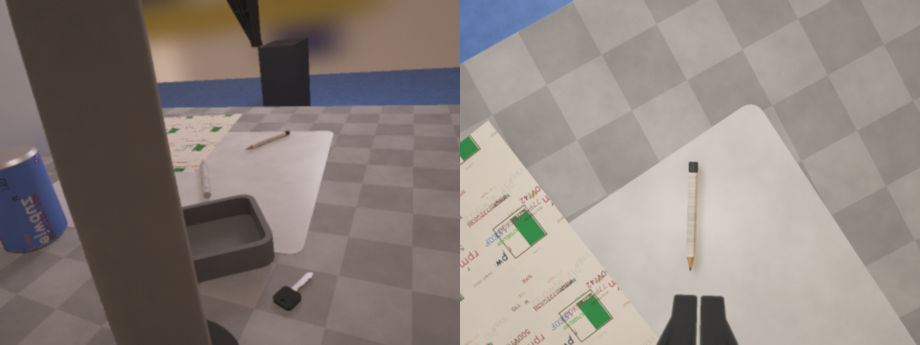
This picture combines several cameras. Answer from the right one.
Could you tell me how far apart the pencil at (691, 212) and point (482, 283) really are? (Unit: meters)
0.206 m
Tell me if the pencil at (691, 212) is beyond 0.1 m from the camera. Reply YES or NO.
YES
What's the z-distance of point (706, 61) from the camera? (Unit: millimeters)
269 mm
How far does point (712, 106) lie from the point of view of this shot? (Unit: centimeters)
27.0 cm
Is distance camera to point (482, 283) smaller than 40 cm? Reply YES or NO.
YES
